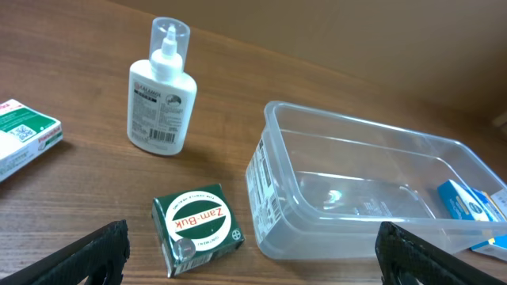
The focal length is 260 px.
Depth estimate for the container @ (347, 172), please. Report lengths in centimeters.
36.2 centimeters
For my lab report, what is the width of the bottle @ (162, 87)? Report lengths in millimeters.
60 millimeters
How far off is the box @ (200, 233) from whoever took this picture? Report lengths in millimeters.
211 millimeters
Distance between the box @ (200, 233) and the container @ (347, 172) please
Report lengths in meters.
0.233 meters
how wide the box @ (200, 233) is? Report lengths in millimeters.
64 millimeters
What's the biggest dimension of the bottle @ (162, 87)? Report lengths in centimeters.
13.6 centimeters
